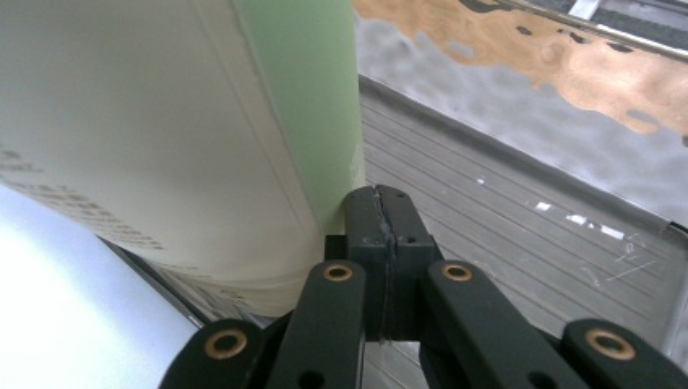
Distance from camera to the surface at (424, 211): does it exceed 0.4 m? no
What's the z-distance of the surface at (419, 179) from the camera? roughly 0.185 m
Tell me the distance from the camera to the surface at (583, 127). roughly 0.155 m
